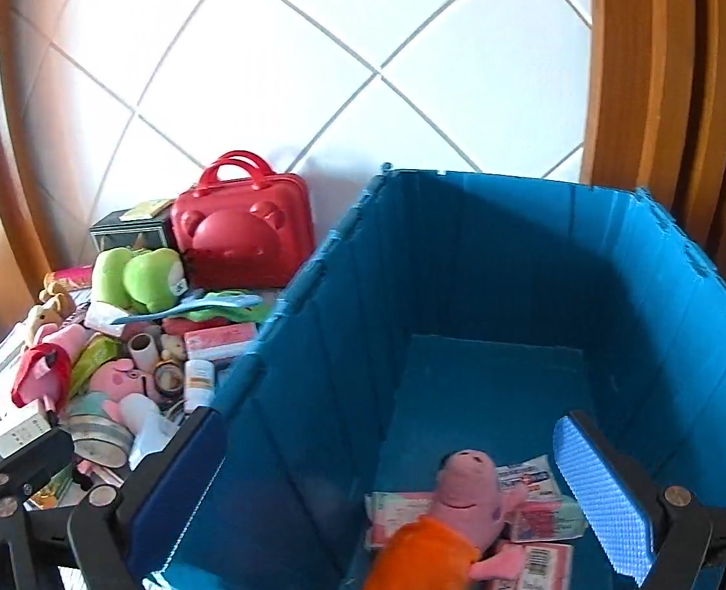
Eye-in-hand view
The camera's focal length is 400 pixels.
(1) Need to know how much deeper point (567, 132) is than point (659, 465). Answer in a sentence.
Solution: It's 43.0 centimetres deeper.
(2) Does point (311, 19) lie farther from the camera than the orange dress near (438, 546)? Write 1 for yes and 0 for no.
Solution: 1
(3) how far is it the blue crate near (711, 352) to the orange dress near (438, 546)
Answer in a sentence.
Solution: My estimate is 30.5 centimetres.
